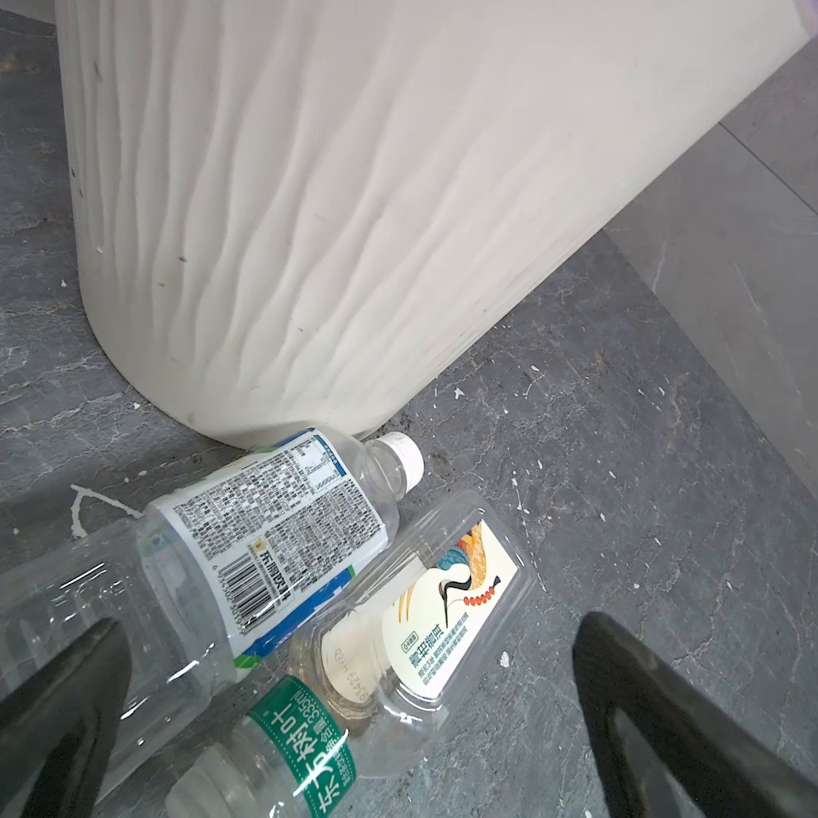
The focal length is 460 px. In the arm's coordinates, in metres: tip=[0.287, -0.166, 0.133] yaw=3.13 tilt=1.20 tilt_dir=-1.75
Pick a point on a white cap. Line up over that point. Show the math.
White cap: pixel (397, 441)
Where the gripper would land: (243, 713)
Offset right in the picture ~ 0.060 m
Offset up in the picture ~ 0.110 m
Picture right, in the arm's axes = (cos(yaw), sin(yaw)) = (cos(3.13), sin(3.13)) = (-1.000, 0.012)
Picture up, in the arm's axes = (-sin(yaw), cos(yaw)) = (-0.012, -1.000)
Move = offset right * picture right + offset up * picture up = 0.060 * (-1.000, 0.012) + 0.110 * (-0.012, -1.000) = (-0.061, -0.109) m
New position = tip + move = (0.287, -0.166) + (-0.061, -0.109) = (0.226, -0.275) m
Distance to move = sqrt((-0.061)**2 + (-0.109)**2) = 0.125 m
Lined up to begin with (within 0.02 m)? 0.125 >= 0.02, so no
